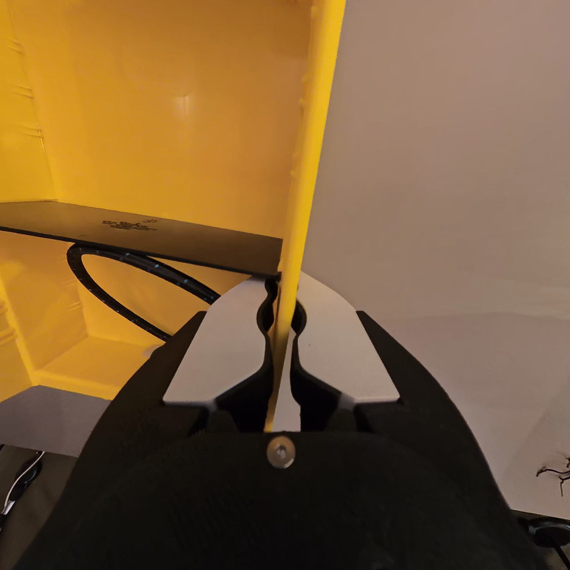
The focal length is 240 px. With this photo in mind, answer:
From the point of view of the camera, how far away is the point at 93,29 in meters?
0.147

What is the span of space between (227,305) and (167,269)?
44 mm

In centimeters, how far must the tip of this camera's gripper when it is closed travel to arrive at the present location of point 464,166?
13.2

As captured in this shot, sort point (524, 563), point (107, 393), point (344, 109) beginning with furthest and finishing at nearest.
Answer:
point (107, 393) → point (344, 109) → point (524, 563)

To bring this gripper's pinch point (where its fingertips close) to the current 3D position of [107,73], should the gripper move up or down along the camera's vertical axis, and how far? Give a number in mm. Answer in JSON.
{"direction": "up", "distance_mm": 130}

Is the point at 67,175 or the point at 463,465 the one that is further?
the point at 67,175

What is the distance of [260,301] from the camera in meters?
0.101

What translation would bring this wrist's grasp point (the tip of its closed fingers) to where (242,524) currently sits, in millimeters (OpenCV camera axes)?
(-6, 48, -104)

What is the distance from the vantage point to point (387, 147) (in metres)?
0.151

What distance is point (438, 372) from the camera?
0.693 ft

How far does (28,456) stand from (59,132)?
536 millimetres

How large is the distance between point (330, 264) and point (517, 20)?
159 millimetres

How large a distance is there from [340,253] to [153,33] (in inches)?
7.04

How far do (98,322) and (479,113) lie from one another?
0.332m

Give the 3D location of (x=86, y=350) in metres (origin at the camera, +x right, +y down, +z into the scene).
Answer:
(-0.184, 0.061, 0.221)

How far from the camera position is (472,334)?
0.633 feet

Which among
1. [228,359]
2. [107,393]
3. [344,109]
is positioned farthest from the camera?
[107,393]

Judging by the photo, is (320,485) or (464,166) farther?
(464,166)

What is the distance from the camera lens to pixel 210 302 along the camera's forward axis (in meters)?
0.124

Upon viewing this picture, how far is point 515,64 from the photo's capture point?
12.9 cm

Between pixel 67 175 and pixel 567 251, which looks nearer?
pixel 567 251

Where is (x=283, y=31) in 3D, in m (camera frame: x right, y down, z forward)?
(-0.001, -0.142, 0.134)

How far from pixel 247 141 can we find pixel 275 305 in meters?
0.112

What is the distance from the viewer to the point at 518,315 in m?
0.182

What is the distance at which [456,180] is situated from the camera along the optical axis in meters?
0.153

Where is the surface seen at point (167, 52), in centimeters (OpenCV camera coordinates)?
(-7.2, -14.2, 14.6)

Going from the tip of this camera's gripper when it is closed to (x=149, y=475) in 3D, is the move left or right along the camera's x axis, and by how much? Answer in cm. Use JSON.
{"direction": "left", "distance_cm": 2.5}
